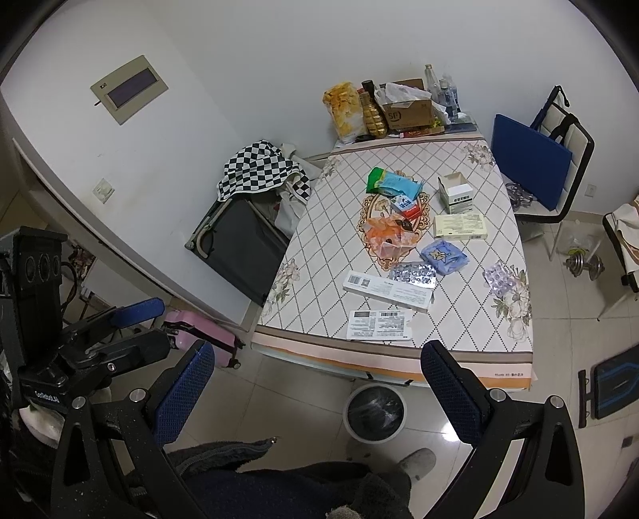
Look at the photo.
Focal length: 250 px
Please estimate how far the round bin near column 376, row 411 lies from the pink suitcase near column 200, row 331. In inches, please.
about 39.0 inches
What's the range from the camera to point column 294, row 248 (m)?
about 0.793 metres
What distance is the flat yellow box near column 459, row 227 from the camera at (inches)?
about 22.6 inches
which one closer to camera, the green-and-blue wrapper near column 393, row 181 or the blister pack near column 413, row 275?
the blister pack
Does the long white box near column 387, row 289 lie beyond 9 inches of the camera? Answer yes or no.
yes
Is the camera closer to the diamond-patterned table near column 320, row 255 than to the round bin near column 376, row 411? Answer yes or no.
yes
